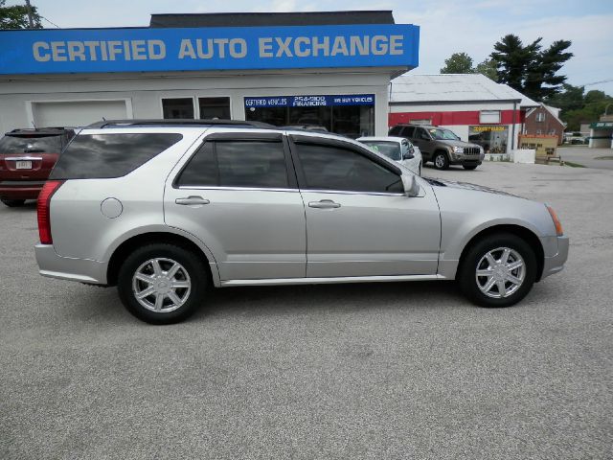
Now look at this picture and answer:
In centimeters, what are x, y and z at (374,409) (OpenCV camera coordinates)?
(43, 112, 291)

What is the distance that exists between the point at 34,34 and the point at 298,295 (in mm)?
14682

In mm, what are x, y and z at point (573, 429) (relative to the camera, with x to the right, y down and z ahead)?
(1525, 1141, 2666)

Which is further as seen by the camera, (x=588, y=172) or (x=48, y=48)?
(x=588, y=172)

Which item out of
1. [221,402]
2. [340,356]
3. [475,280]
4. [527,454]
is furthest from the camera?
[475,280]

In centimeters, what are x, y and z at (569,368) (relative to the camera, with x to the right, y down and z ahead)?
(189, 99, 335)

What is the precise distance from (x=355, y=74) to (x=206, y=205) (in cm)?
1298

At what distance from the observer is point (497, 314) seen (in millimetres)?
4418

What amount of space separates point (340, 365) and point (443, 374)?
0.74 metres

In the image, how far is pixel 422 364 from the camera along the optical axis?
11.3ft

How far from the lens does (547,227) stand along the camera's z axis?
4.55 m

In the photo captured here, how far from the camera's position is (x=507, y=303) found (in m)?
4.57

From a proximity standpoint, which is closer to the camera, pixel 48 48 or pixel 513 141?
pixel 48 48

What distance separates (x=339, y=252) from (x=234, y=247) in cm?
97

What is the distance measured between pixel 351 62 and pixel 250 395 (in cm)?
1378

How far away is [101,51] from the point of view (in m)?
15.0

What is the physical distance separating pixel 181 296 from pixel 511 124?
102ft

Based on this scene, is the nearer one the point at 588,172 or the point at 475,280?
the point at 475,280

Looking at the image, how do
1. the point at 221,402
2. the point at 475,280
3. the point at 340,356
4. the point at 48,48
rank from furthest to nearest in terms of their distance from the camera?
the point at 48,48, the point at 475,280, the point at 340,356, the point at 221,402

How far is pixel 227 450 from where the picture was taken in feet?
8.38

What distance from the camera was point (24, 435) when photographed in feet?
8.86

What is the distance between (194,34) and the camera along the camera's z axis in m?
14.9

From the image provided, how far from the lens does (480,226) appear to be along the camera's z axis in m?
4.40
